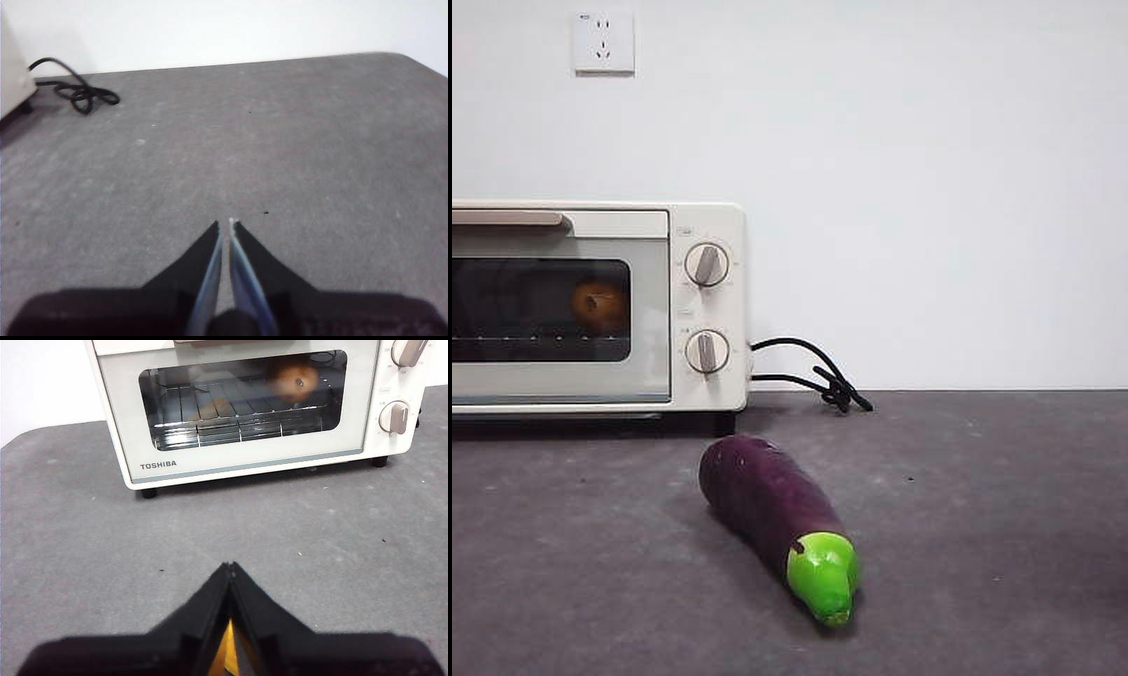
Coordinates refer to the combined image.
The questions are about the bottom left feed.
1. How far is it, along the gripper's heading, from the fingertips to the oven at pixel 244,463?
28.5 centimetres
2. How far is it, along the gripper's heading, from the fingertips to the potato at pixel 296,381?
27.0 centimetres
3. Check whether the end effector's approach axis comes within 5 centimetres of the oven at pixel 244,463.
yes
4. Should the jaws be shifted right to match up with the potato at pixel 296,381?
yes
